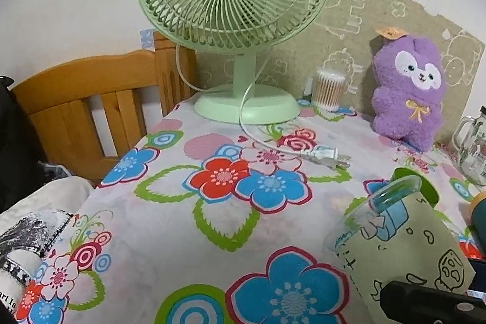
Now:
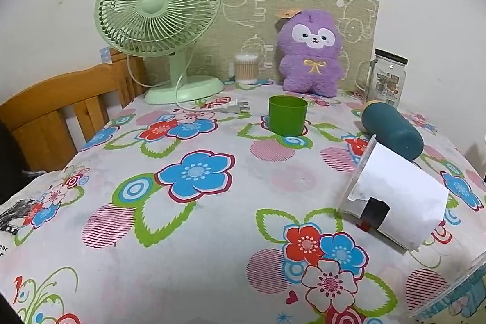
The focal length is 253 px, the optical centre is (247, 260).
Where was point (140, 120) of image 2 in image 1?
[190, 146]
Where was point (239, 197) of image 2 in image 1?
out of view
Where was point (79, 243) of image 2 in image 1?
out of view
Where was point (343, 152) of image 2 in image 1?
hidden
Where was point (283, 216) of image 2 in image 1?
out of view
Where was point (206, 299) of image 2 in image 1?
out of view
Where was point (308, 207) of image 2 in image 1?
out of view
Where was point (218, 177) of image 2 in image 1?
out of view
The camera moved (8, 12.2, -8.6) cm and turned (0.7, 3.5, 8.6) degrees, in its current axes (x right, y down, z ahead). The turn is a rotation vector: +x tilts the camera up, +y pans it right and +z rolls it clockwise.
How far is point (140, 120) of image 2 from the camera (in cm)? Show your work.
Match in image 1: (190, 146)
Lens distortion: too large to triangulate
Estimated depth: about 36.0 cm
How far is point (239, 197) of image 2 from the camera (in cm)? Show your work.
Match in image 1: out of view, so can't triangulate
Estimated depth: about 22.8 cm
